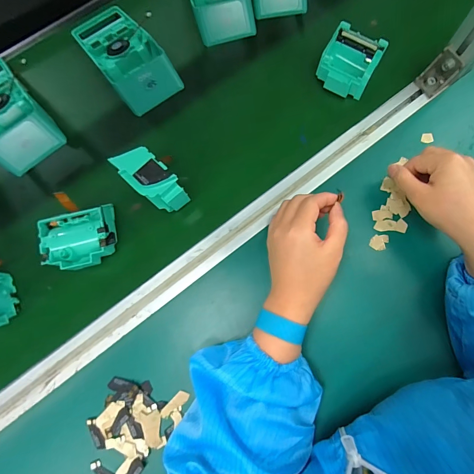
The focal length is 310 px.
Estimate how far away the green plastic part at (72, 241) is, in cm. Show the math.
Opposite edges: (38, 249), (116, 231)
True span: about 9.8 cm
Span in the image = sqrt((116 - 38)^2 + (249 - 231)^2) = 80 px
Depth = focal length * true span / span in the image = 310 * 9.8 / 80 = 38.0 cm
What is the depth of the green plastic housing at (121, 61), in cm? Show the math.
Opposite edges: (95, 15), (164, 101)
True span: about 15.2 cm
Span in the image = sqrt((164 - 95)^2 + (101 - 15)^2) = 110 px
Depth = focal length * true span / span in the image = 310 * 15.2 / 110 = 42.8 cm
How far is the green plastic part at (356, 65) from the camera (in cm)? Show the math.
Opposite edges: (362, 35), (332, 92)
True span: about 9.1 cm
Span in the image = sqrt((362 - 332)^2 + (92 - 35)^2) = 64 px
Depth = focal length * true span / span in the image = 310 * 9.1 / 64 = 44.1 cm
